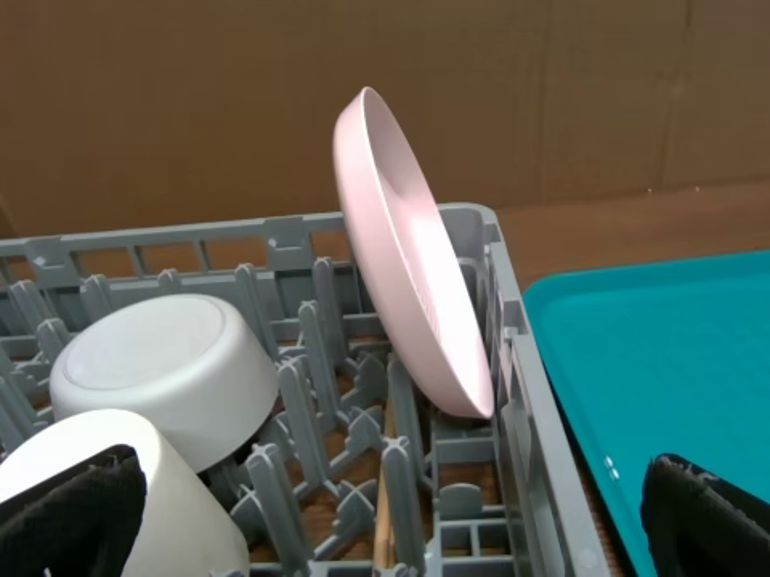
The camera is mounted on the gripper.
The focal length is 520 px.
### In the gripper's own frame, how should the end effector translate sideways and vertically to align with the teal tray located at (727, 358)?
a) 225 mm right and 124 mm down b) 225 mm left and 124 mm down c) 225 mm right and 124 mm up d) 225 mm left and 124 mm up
a) 225 mm right and 124 mm down

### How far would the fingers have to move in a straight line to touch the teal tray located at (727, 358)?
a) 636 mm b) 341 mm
b) 341 mm

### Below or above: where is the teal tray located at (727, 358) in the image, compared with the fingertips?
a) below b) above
b) above

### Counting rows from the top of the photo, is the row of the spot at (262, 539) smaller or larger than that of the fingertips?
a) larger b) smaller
a) larger

